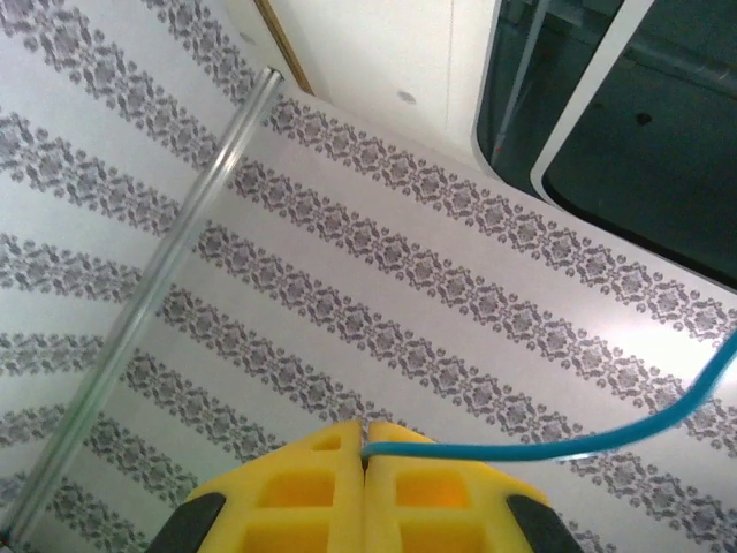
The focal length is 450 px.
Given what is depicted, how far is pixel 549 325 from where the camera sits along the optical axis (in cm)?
71.8

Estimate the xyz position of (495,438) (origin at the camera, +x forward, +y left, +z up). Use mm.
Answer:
(713, -213, -250)

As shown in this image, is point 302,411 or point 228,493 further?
point 302,411

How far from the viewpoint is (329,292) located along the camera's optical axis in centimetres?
78.0

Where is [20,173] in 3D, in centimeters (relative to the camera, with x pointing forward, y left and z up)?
(52.7, 40.1, 12.6)

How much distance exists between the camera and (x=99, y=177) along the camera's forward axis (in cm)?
62.9

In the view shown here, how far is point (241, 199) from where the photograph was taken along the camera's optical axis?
0.826 m

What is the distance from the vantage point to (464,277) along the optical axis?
746 mm

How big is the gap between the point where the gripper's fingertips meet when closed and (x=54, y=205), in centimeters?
64.9

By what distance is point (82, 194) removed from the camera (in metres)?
0.616

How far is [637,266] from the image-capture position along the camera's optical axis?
70.5cm

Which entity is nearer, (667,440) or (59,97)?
(59,97)

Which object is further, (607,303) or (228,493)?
(607,303)

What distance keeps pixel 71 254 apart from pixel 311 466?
27.94 inches

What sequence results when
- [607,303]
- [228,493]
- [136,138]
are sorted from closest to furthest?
1. [228,493]
2. [136,138]
3. [607,303]

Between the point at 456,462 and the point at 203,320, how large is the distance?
31.35 inches

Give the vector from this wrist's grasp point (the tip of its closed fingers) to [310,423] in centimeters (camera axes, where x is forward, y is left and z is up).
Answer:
(66.7, 8.6, -20.6)

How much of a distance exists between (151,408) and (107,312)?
18.7cm

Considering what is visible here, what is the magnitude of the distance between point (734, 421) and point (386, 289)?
0.556 m

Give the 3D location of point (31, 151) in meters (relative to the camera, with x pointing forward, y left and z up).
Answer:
(0.528, 0.388, 0.152)

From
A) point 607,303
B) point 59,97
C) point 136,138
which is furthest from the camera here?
point 607,303

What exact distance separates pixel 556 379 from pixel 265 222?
0.554m

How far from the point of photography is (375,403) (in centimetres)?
74.7

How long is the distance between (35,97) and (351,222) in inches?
18.25

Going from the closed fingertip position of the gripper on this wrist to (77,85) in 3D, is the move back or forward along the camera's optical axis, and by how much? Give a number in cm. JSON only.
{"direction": "forward", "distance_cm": 44.6}

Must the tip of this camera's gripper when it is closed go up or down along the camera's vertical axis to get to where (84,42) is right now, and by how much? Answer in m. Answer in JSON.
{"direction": "up", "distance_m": 0.313}

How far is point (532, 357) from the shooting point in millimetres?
717
